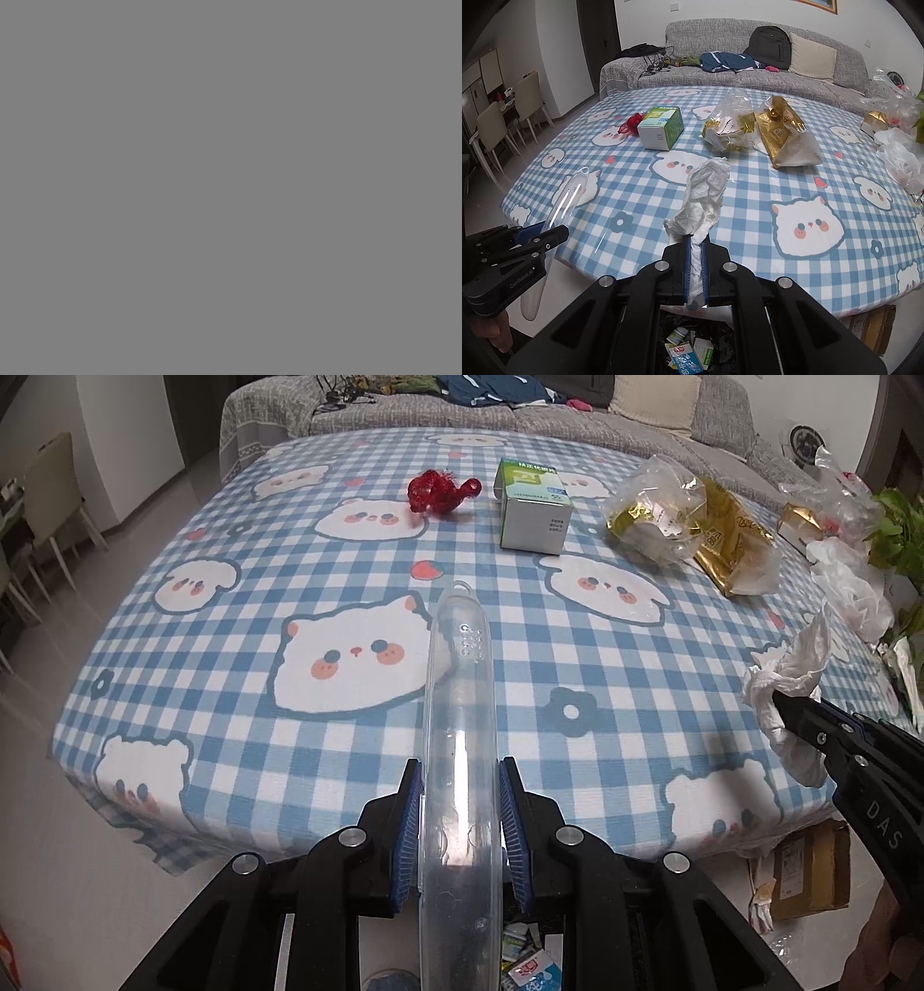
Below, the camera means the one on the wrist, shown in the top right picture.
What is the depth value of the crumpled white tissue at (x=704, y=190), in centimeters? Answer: About 11.5 cm.
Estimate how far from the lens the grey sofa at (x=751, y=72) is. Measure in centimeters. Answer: About 92.8 cm.
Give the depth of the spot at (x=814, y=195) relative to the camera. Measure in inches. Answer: About 8.1 in.
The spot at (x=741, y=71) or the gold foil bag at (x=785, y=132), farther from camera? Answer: The spot at (x=741, y=71).
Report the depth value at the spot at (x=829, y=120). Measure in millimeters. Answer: About 363 mm.
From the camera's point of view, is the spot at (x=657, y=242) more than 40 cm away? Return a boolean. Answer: False
